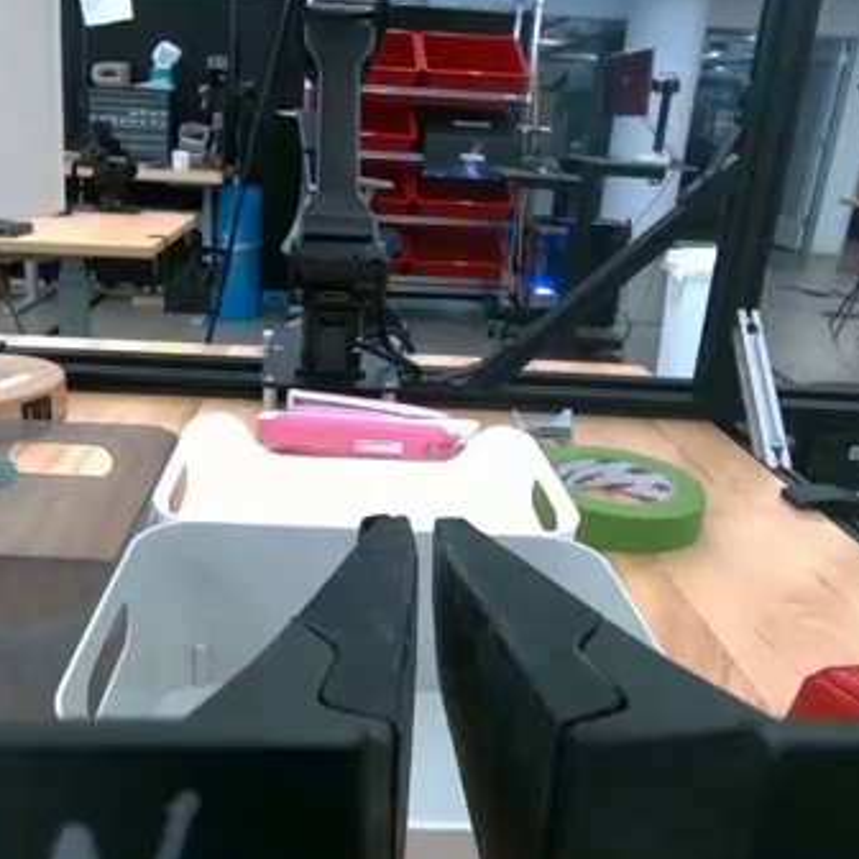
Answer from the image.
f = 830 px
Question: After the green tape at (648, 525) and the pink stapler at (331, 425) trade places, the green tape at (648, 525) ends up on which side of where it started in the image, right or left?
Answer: left

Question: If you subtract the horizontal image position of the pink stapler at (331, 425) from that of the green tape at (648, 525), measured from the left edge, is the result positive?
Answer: yes

